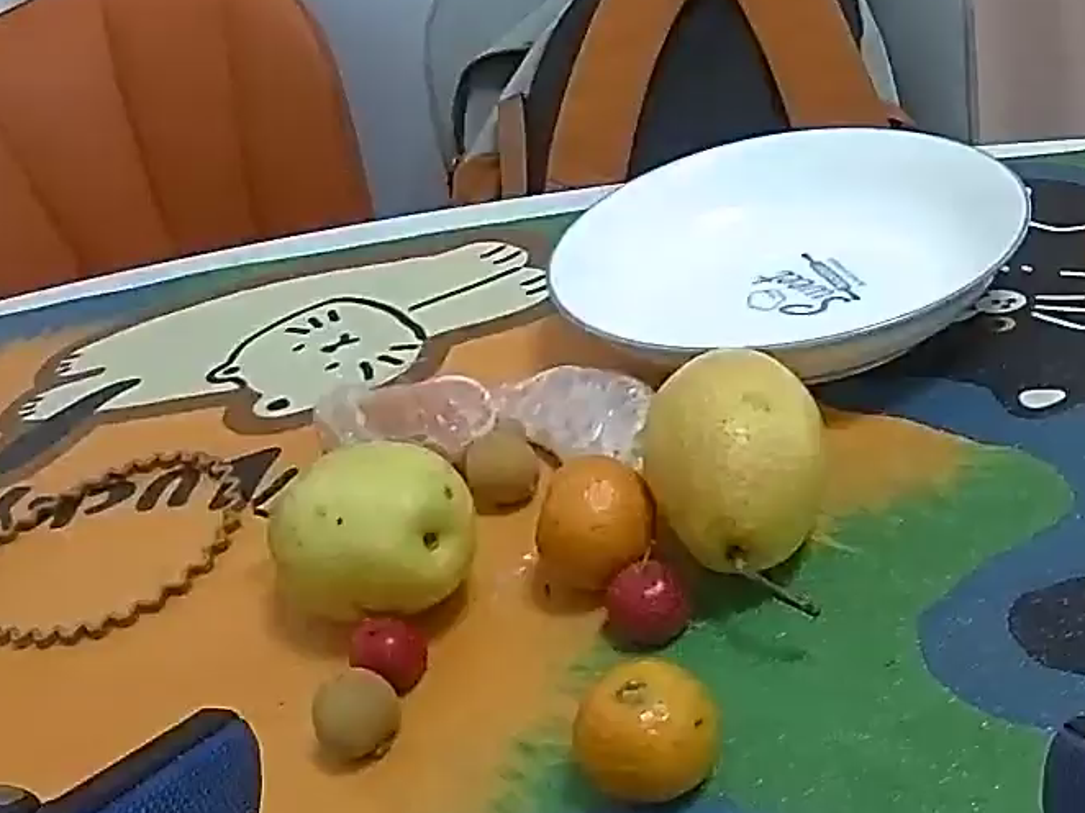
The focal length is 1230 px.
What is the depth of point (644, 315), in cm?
52.7
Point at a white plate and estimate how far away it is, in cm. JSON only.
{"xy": [825, 251], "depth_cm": 55.3}
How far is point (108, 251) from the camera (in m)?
1.218
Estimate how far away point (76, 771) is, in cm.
37.8
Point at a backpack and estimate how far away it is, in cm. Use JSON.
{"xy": [661, 59], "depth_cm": 89.9}
